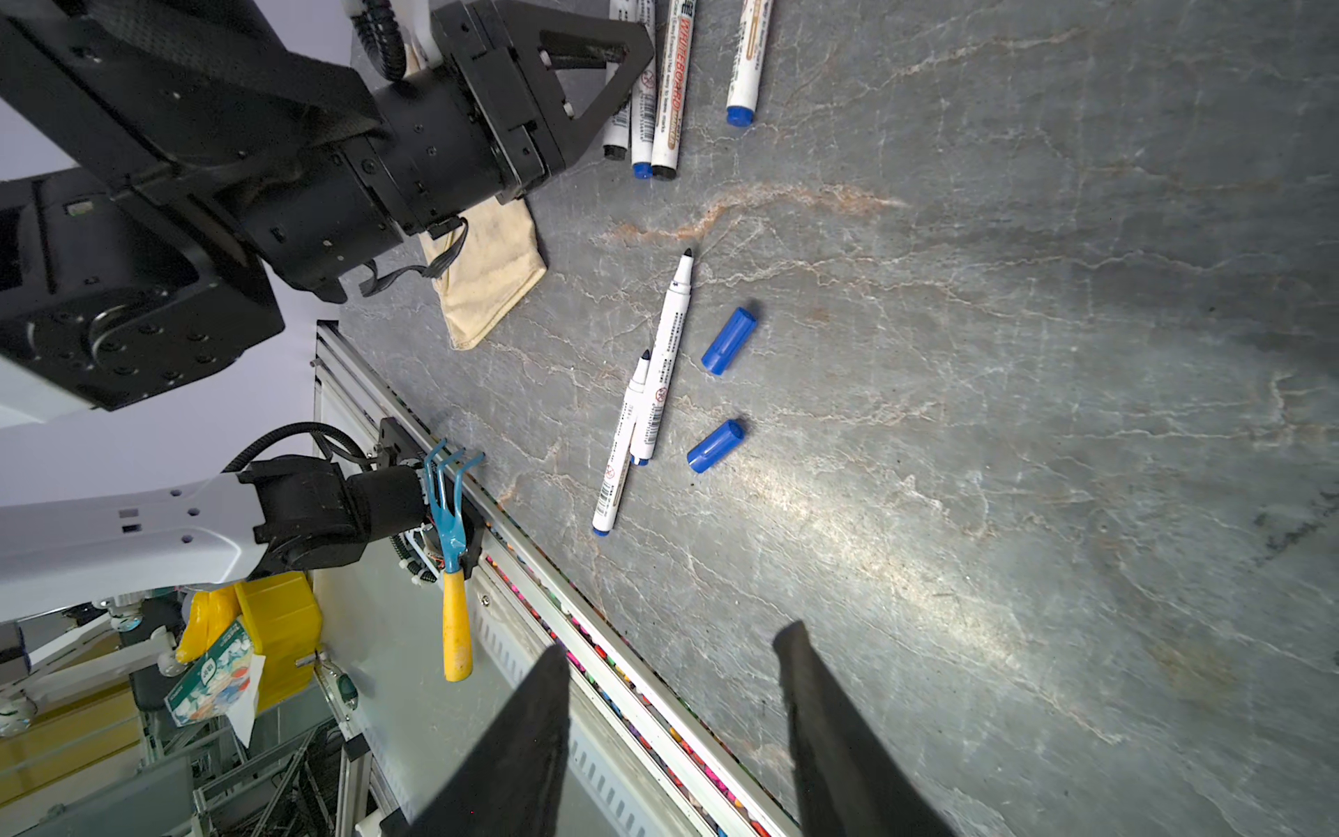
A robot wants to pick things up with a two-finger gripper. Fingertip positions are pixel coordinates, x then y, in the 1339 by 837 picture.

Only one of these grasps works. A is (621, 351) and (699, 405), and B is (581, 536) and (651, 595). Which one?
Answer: A

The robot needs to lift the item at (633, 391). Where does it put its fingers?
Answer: [[621, 393], [676, 428]]

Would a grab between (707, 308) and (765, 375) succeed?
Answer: Yes

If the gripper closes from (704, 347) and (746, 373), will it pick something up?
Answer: Yes

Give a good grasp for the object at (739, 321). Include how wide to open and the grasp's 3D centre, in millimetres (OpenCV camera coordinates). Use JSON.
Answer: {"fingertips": [[713, 320], [756, 365]], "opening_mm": 35, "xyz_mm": [30, -31, 251]}

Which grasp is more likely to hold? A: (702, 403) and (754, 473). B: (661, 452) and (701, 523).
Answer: A

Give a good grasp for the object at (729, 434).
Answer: [[703, 418], [736, 473]]

